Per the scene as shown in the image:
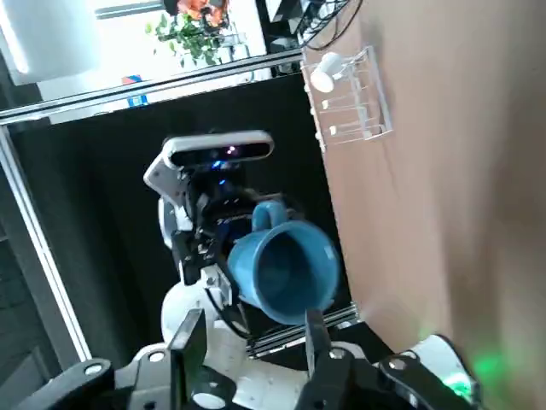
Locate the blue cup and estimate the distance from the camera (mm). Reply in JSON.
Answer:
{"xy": [285, 270], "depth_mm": 312}

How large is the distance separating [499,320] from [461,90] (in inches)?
18.35

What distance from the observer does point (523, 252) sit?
572 mm

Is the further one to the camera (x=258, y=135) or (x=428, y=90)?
(x=428, y=90)

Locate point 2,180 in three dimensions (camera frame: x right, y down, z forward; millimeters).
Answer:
(-992, -95, 1199)

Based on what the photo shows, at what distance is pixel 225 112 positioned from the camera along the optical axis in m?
1.387

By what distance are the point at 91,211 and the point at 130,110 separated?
1.386ft

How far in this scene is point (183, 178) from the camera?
34.0cm

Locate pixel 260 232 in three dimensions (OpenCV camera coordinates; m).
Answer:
(-0.012, 0.022, 0.284)

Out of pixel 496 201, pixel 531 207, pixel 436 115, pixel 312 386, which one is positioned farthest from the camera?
pixel 436 115

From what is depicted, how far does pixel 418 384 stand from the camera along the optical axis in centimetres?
8.9

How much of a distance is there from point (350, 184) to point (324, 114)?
0.291 m

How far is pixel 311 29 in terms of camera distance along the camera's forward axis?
1.147 m

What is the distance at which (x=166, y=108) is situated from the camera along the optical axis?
133.0 cm

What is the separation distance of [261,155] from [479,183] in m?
0.502

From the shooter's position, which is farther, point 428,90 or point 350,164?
point 350,164

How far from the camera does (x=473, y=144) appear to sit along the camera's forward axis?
2.017 ft

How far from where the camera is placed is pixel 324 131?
1005mm
